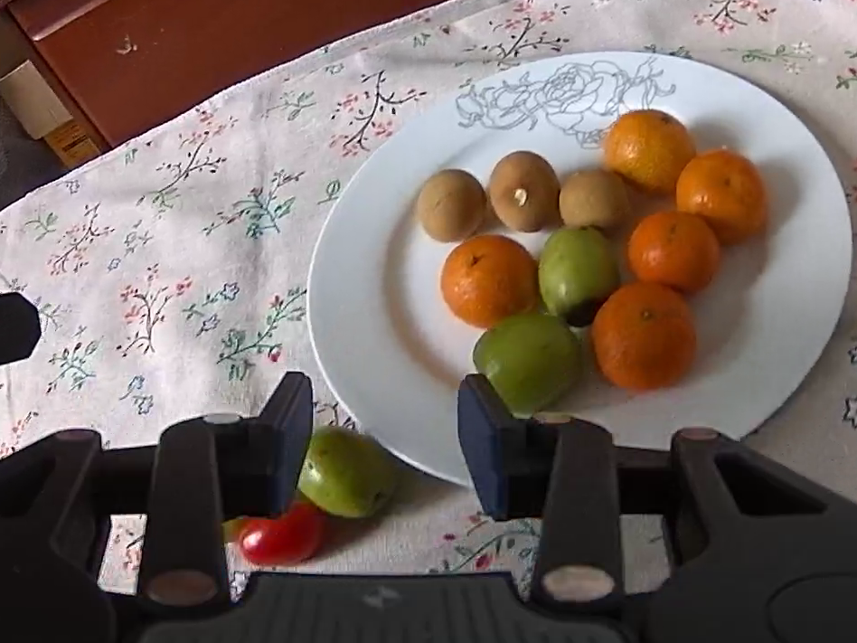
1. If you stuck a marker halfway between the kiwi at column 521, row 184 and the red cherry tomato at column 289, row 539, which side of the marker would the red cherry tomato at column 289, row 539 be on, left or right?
left
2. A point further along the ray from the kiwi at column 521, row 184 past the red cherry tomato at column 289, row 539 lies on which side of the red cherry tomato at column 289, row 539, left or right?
left
